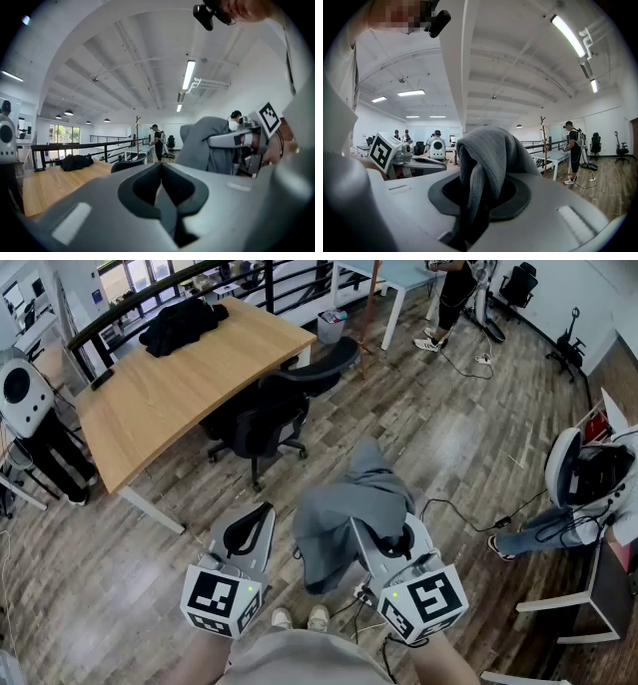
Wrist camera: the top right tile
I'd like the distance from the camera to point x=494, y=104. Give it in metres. 5.036 metres
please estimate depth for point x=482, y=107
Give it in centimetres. 541.3 centimetres
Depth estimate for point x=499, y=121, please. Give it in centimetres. 719.8 centimetres
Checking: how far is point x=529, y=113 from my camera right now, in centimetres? 590.3 centimetres
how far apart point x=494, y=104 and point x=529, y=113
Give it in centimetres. 342.8 centimetres
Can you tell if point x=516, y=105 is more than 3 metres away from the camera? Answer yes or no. yes
